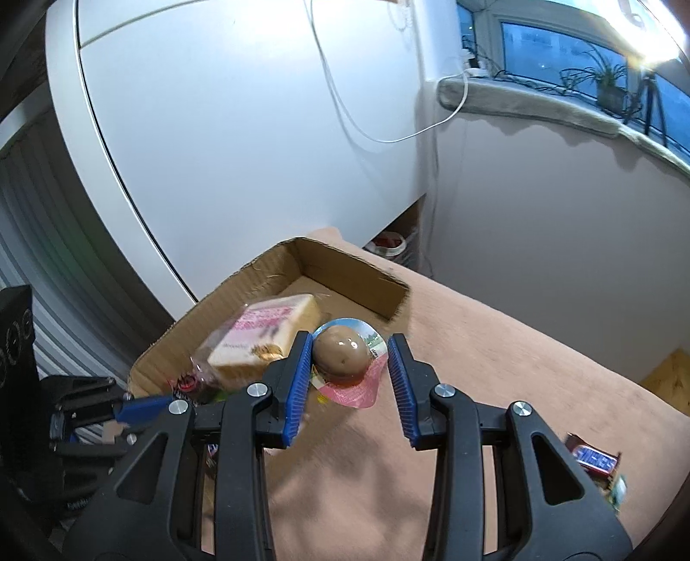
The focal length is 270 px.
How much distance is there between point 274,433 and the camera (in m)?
0.065

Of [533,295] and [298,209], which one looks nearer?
[298,209]

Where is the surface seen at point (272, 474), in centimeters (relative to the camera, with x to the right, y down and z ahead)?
(-5.4, 14.5, 14.7)

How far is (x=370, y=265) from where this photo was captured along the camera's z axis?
245 mm

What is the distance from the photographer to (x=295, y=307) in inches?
9.07

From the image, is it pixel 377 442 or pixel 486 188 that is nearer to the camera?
pixel 377 442

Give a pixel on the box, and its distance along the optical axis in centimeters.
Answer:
(354,263), 25.9 centimeters

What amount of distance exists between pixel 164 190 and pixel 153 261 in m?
0.083

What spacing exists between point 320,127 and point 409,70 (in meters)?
0.295

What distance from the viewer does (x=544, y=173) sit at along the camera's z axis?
0.428 metres

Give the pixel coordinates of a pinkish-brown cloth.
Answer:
(496, 345)

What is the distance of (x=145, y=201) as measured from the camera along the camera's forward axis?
0.730 ft

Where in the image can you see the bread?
[268, 328]

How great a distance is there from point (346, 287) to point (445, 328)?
4.47 inches

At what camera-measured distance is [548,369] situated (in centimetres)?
19.1

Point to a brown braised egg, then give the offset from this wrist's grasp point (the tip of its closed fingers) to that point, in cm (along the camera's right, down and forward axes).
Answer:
(341, 354), offset (-0.4, -0.2, -1.8)

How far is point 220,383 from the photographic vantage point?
0.623 ft

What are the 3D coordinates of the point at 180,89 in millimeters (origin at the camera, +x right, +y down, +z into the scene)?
(-182, -203, 193)

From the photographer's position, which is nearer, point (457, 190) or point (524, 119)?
point (524, 119)

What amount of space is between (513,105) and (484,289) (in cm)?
54.7

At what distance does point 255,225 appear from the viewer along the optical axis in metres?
0.354
